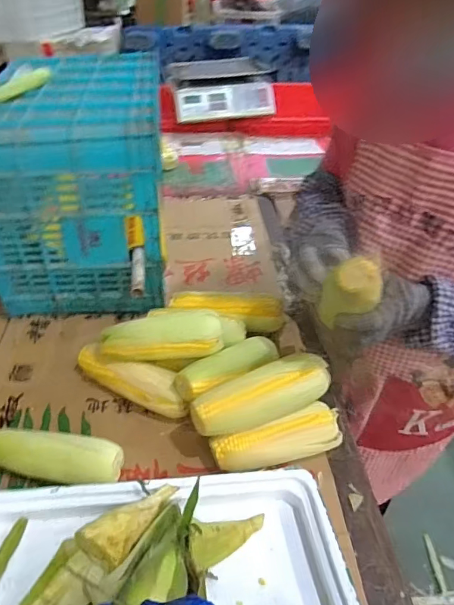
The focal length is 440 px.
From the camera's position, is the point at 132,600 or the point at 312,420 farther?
the point at 312,420

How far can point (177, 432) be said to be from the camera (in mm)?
643

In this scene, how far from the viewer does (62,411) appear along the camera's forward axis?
2.163ft

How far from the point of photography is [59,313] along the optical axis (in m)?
0.814

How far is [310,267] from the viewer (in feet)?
2.018

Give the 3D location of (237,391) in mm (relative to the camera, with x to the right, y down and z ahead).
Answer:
(10, 118, 573)

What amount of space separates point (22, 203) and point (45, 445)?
0.380 meters

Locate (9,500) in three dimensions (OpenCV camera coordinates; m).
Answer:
(-0.262, 0.238, 0.482)

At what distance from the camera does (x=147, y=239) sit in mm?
738

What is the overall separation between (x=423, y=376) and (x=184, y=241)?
599 millimetres

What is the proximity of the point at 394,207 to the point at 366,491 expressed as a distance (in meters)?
0.399

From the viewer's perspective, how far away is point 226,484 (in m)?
0.555

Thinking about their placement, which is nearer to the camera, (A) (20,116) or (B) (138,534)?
(B) (138,534)

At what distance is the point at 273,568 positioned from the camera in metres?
0.494

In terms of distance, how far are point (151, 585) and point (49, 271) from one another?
538 mm

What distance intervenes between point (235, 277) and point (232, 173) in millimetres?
578

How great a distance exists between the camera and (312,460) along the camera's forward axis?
2.080 feet

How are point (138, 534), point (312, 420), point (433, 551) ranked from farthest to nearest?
point (433, 551)
point (312, 420)
point (138, 534)

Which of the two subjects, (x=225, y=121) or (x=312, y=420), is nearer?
(x=312, y=420)

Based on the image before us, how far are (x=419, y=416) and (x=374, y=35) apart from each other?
22.99 inches

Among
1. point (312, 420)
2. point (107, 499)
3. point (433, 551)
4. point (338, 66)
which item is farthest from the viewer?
point (433, 551)

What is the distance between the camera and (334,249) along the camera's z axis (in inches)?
25.73

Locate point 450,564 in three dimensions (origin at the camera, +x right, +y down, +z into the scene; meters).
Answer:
(0.713, 0.861, 1.482)
